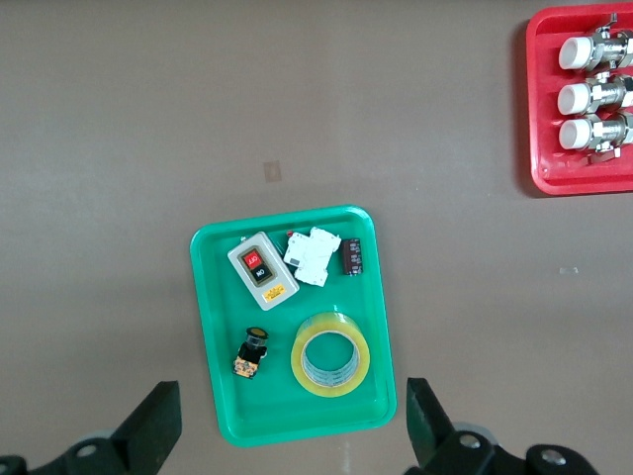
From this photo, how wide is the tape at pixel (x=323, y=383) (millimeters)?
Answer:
approx. 107 millimeters
